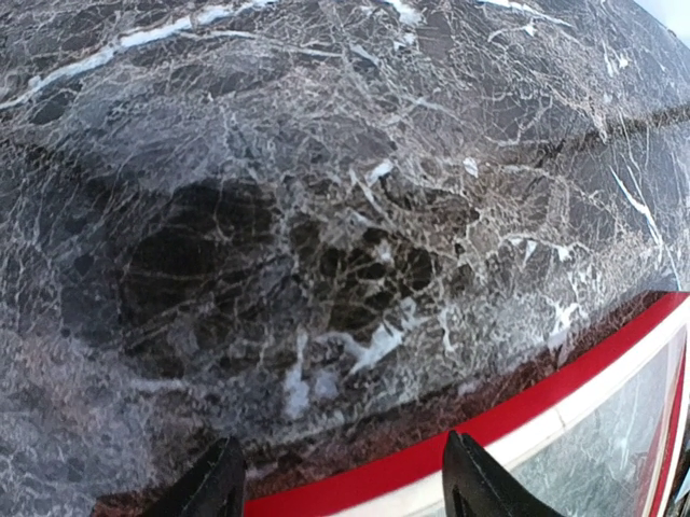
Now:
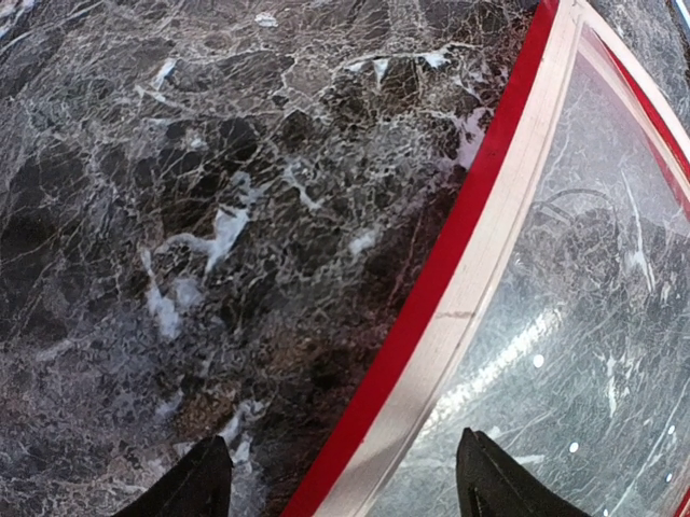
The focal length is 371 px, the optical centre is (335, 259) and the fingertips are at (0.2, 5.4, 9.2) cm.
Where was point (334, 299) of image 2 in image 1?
[431, 425]
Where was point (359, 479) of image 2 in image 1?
out of view
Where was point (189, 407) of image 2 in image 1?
[276, 478]
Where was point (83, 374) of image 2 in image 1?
[181, 418]
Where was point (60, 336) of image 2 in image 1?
[173, 375]
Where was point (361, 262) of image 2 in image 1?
[461, 402]
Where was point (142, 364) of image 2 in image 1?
[252, 431]
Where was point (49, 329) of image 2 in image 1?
[161, 362]
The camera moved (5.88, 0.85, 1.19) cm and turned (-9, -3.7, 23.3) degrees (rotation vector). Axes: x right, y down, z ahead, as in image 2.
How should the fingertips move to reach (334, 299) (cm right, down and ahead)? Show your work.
Same point in image 1: (431, 425)
Lens distortion: too large to triangulate
Estimated depth: about 11.1 cm
Right of the camera = (x - centre x) * depth / focal length = (334 - 335) * 11.1 / 371 = 0.0 cm
Down from the camera = (y - centre y) * depth / focal length = (299 - 259) * 11.1 / 371 = 1.2 cm
Offset = (right, down, depth) - fingertips = (0.0, 1.2, 11.1) - (0.2, 5.4, 9.2) = (-0.2, -4.2, 1.9) cm
Between the fingers? no
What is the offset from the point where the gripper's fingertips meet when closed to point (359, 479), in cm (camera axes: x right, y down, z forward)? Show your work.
Same point in image 1: out of view, so can't triangulate
Estimated depth: about 9.4 cm
Right of the camera: about 0.7 cm
Down from the camera: about 6.3 cm
Offset = (right, down, depth) - fingertips = (0.7, 6.3, 9.4) - (0.2, 5.4, 9.2) = (0.5, 0.9, 0.2) cm
Between the fingers? yes
